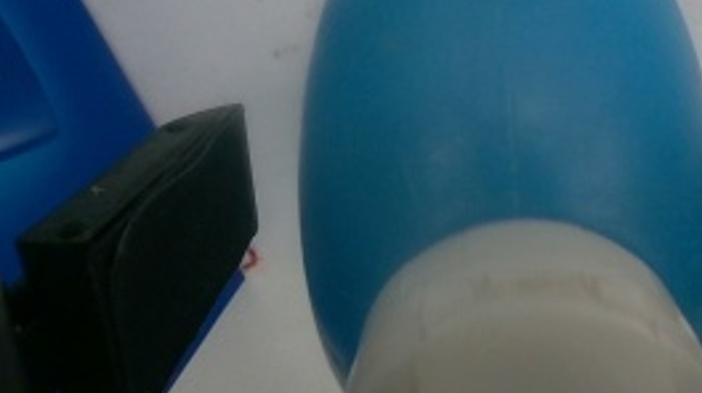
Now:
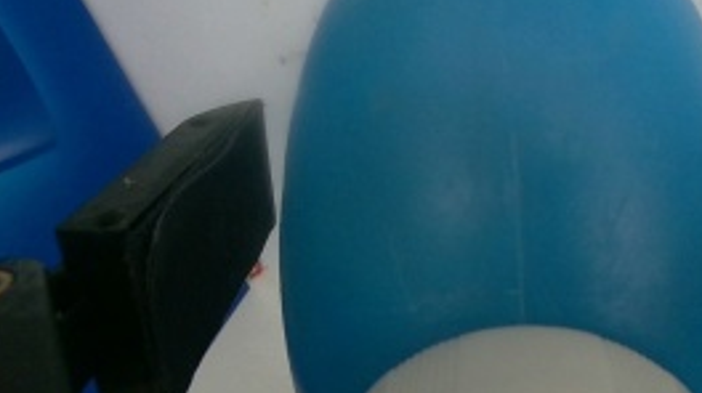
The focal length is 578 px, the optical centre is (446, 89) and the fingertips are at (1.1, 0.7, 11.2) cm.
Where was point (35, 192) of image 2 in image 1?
[38, 180]
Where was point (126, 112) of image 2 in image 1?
[124, 104]
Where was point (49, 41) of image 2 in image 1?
[49, 35]
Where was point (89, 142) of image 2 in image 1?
[88, 132]
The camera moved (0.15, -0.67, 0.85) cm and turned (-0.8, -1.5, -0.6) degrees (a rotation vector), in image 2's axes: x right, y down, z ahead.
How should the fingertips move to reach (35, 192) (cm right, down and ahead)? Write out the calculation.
Match in image 1: (38, 180)
Lens distortion: small
Corrected for the turn = (38, 180) rotated by (0.8, 1.5, 0.6) degrees = (60, 166)
Disparity in y = 166 - 192 = -26 px
Pixels from centre = 166 - 89 = 77 px
Depth = (focal length * move down - pixels from centre * move ahead) / disparity = (578 * (-0.67) - 77 * 0.85) / (-26) = (-387.26 - 65.45) / (-26) = -452.71 / (-26) = 17.4 cm
Right of the camera ≈ -12.5 cm
Down from the camera ≈ 3.2 cm
Offset = (right, down, depth) - fingertips = (-12.5, 3.2, 17.4) - (1.1, 0.7, 11.2) = (-13.6, 2.5, 6.2) cm
Between the fingers? no
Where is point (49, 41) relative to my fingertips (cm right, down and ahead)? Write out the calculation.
Match in image 1: (49, 35)
Lens distortion: small
Corrected for the turn = (49, 35) rotated by (0.8, 1.5, 0.6) degrees = (71, 24)
Disparity in x = 71 - 49 = 22 px
Pixels from centre = 71 - 446 = -375 px
Depth = (focal length * move right - pixels from centre * move ahead) / disparity = (578 * 0.15 - (-375) * 0.85) / 22 = (86.7 - (-318.75)) / 22 = 405.45 / 22 = 18.4 cm
Right of the camera ≈ -12.8 cm
Down from the camera ≈ -1.6 cm
Offset = (right, down, depth) - fingertips = (-12.8, -1.6, 18.4) - (1.1, 0.7, 11.2) = (-13.9, -2.3, 7.2) cm
Between the fingers? no
